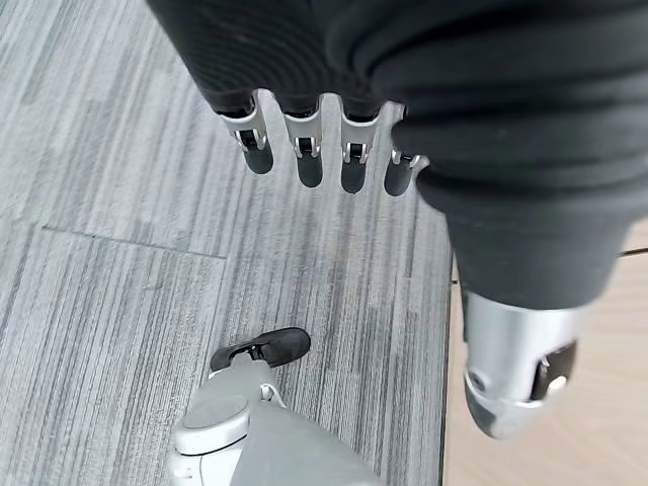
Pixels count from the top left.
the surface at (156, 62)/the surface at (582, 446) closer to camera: the surface at (582, 446)
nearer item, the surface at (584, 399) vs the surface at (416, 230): the surface at (584, 399)
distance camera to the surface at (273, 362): 57.1 centimeters
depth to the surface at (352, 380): 64.7 centimeters
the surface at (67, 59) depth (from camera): 60.5 centimeters
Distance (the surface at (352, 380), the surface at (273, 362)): 17.6 centimeters
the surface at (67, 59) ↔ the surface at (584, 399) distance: 103.0 centimeters
